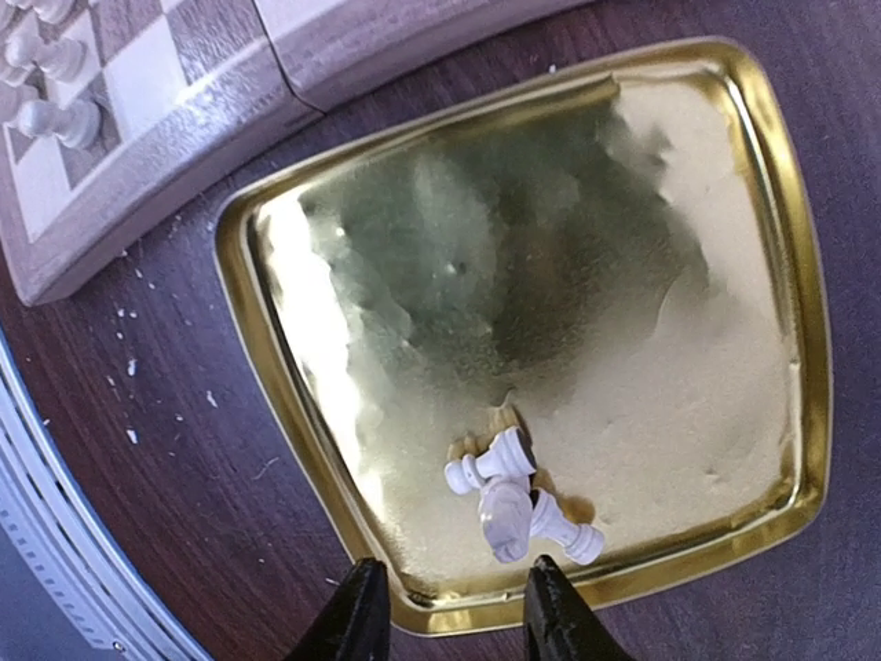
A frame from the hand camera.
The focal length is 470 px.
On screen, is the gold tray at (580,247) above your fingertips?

Yes

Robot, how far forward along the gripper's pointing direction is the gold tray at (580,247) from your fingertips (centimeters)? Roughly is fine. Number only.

7

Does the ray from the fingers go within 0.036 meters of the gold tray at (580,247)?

No

